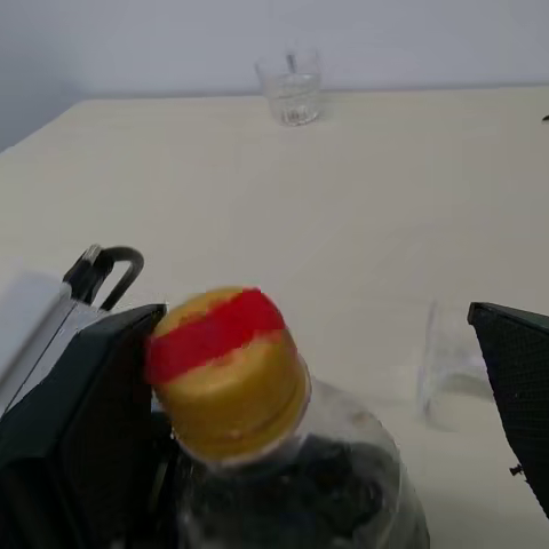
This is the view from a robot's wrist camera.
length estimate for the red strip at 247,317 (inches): 1.0
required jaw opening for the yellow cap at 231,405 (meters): 0.025
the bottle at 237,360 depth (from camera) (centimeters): 7.3
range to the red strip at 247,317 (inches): 3.2
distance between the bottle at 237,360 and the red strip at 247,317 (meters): 0.009
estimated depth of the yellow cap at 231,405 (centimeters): 7.2
